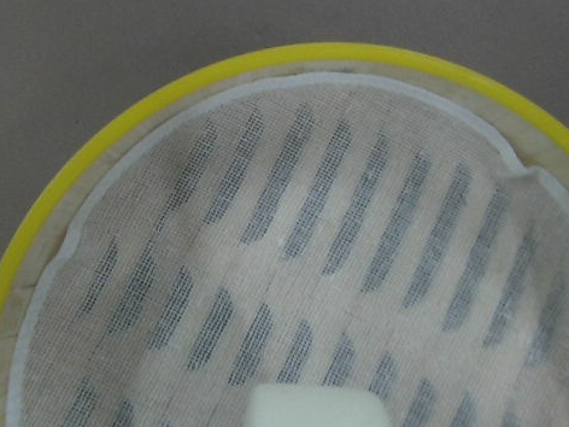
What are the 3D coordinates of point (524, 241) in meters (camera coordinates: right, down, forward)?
(0.088, 0.010, 0.209)

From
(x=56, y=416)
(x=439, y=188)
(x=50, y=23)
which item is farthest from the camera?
(x=50, y=23)

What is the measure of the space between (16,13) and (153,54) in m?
0.063

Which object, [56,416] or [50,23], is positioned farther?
[50,23]

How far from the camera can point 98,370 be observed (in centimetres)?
19.6

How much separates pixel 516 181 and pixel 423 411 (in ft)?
0.293

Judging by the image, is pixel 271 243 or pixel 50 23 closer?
pixel 271 243

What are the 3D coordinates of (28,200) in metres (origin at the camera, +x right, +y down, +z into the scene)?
(-0.106, -0.005, 0.228)

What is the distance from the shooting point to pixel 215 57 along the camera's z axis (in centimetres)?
23.7

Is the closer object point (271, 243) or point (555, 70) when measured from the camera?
point (271, 243)

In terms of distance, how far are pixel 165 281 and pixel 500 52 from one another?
17.0 cm

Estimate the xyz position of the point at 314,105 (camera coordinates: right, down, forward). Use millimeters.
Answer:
(11, -40, 205)

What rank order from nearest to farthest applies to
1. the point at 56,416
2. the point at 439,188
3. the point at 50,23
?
the point at 56,416 → the point at 439,188 → the point at 50,23

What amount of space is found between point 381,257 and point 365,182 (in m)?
0.029

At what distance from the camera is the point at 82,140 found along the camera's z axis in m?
0.231

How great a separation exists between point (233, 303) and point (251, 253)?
0.063ft

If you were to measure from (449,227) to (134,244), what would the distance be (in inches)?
4.57

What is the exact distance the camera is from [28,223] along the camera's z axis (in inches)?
6.70

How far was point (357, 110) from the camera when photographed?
0.205 metres

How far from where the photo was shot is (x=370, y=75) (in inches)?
7.60

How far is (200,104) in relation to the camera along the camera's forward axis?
0.622ft

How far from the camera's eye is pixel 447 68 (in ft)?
0.597

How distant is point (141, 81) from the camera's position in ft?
0.769
